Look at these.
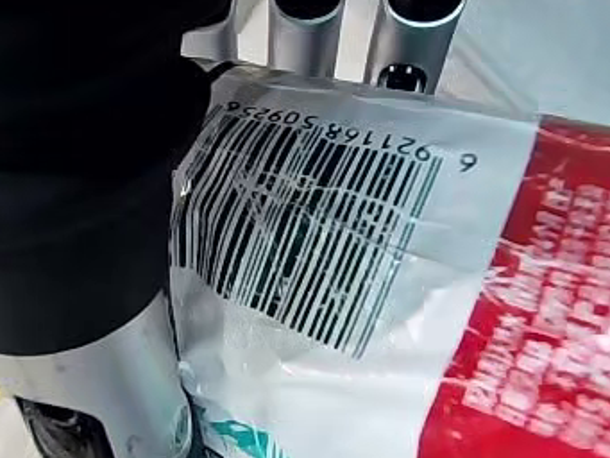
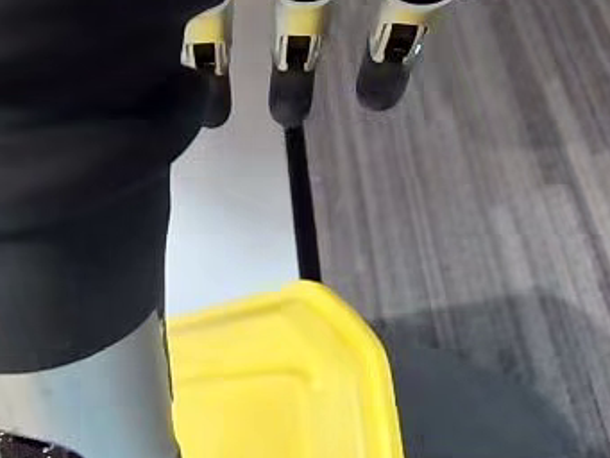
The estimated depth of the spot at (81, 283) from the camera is 6 centimeters.
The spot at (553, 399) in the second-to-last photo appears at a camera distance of 7 centimeters.
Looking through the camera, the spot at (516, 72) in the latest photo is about 76 centimeters away.
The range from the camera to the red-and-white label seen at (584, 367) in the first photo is 7 centimeters.
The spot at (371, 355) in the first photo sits 7 centimeters from the camera.
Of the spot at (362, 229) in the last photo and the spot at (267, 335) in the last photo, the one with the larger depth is the spot at (362, 229) in the last photo.
